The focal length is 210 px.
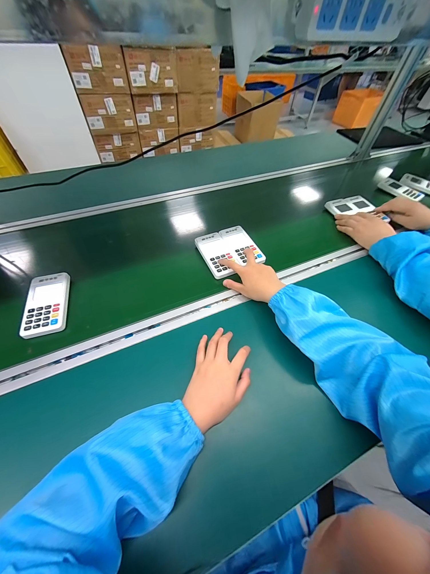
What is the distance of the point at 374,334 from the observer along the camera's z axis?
34.1 cm

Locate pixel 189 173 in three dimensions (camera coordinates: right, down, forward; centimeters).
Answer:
(-14.4, -63.2, 117.2)

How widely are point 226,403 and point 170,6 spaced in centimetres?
51.2

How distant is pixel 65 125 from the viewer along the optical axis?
1.24 m

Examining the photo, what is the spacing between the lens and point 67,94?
115.2 cm

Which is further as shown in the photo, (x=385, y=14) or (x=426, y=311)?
(x=426, y=311)

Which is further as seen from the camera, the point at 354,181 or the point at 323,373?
the point at 354,181

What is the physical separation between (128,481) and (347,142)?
149.2cm

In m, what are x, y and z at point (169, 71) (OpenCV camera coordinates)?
(-0.262, -1.254, 1.226)

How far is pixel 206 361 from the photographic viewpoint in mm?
346

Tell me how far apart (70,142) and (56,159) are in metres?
0.14

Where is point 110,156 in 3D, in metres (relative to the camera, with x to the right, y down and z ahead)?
(-0.715, -0.891, 1.438)

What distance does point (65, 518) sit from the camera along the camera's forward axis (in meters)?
0.20

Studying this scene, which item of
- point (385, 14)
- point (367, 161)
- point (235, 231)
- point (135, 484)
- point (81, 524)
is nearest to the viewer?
point (81, 524)

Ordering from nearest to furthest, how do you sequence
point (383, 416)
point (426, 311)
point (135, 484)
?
1. point (135, 484)
2. point (383, 416)
3. point (426, 311)

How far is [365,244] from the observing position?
55.1 centimetres

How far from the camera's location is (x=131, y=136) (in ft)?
4.61

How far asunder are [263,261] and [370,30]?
404 millimetres

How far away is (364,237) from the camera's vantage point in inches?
21.41

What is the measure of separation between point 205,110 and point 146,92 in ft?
1.30

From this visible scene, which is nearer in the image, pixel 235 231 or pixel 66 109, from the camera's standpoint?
pixel 235 231

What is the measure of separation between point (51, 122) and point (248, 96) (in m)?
1.46

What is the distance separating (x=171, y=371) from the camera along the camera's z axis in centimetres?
62.4
